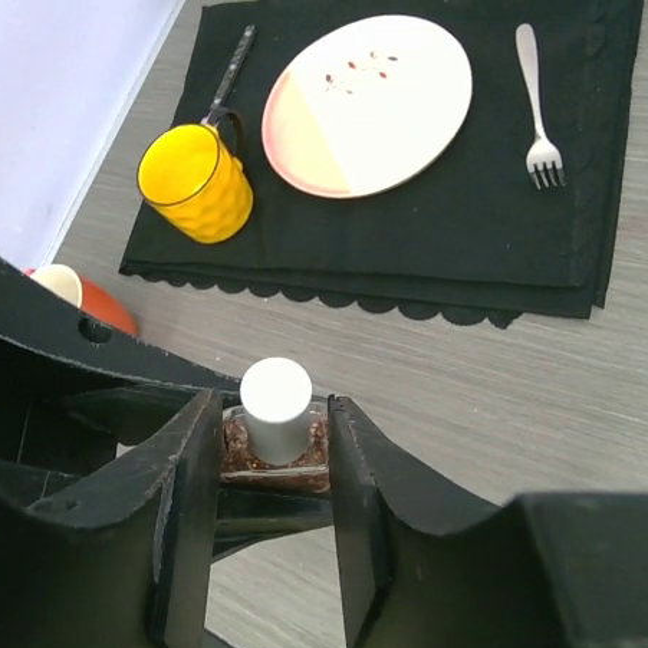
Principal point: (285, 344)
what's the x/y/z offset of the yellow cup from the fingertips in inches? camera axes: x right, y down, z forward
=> -3.1, -6.6, 14.5
